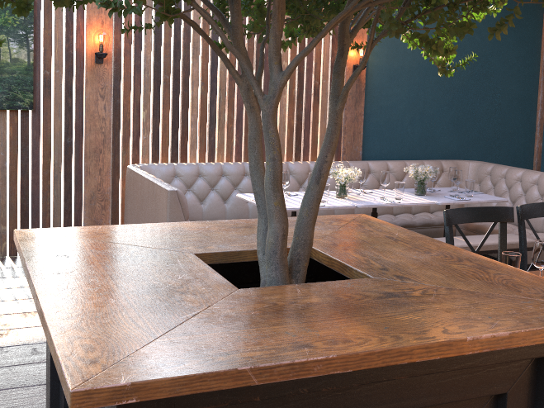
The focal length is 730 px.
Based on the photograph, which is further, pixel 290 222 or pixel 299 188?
pixel 299 188

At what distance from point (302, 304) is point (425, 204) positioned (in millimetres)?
4323

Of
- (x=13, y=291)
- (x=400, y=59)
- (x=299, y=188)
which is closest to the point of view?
(x=13, y=291)

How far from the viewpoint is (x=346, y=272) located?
2.84 meters

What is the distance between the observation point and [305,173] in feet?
24.8

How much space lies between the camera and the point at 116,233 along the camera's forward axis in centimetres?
324

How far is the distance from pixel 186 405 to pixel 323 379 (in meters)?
0.39

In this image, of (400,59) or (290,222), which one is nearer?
(290,222)

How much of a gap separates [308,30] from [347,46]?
0.45m

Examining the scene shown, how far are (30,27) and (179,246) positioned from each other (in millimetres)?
4204

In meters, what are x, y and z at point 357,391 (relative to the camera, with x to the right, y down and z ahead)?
(0.25, 0.54, 2.15)

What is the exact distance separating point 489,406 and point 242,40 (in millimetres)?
1554

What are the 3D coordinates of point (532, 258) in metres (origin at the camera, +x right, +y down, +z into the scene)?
(1.25, 0.26, 3.51)

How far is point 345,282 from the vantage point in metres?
2.57

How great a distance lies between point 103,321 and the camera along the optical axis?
2.09 m

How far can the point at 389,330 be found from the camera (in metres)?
2.10

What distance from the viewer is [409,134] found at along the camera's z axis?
327 inches

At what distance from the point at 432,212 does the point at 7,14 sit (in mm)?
4826

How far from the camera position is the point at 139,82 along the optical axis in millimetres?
6952

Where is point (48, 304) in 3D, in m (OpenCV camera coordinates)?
(-0.67, 0.30, 2.23)

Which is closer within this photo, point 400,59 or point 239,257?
point 239,257

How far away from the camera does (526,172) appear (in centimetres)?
760

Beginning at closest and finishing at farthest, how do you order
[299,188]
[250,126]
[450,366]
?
1. [450,366]
2. [250,126]
3. [299,188]
